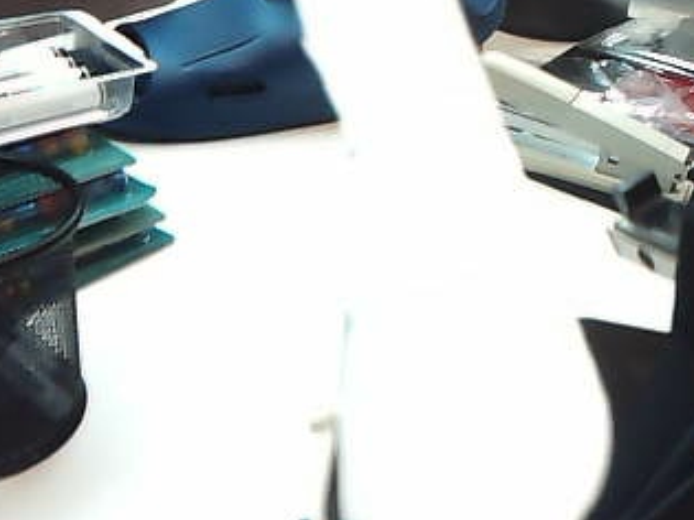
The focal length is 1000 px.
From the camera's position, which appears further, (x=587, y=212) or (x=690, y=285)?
(x=587, y=212)

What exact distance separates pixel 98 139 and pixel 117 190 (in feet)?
0.118

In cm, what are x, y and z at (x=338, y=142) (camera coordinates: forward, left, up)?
(65.9, 0.6, 7.8)

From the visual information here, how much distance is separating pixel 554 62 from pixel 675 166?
22.0cm

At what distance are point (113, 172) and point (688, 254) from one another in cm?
40.6

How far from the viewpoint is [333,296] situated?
0.515 m

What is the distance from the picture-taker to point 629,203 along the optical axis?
239mm

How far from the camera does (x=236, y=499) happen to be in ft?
1.318

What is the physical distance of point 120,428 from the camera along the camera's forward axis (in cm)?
43.0

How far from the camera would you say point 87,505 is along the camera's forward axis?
39.6 centimetres

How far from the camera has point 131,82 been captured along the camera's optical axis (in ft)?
1.752

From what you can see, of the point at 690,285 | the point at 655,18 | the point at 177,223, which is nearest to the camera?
the point at 690,285

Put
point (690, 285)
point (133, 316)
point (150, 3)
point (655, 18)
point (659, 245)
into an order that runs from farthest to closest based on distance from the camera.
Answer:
1. point (655, 18)
2. point (150, 3)
3. point (133, 316)
4. point (659, 245)
5. point (690, 285)

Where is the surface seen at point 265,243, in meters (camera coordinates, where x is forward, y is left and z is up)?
(0.553, 0.044, 0.009)

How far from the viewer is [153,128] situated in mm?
639

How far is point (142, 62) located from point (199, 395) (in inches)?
7.45

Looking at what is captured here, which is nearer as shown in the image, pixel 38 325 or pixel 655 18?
pixel 38 325

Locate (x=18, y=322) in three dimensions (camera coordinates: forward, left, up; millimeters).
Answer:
(388, 121, -22)

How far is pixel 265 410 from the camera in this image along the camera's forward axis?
44.3cm

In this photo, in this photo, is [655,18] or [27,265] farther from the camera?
[655,18]

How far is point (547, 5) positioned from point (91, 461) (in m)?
0.588

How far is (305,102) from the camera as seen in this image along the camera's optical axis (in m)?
0.658

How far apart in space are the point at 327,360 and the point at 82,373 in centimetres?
10.7
